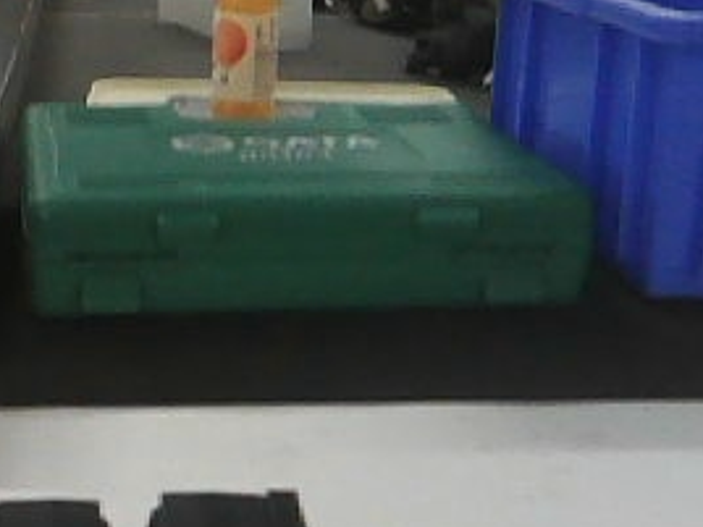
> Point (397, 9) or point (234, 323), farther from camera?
point (397, 9)
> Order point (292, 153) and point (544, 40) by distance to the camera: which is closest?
point (292, 153)
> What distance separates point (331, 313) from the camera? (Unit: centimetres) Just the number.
78.8
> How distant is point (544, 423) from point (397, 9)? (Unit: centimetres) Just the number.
127.7
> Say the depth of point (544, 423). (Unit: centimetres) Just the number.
75.3
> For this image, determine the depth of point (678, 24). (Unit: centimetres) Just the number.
77.7
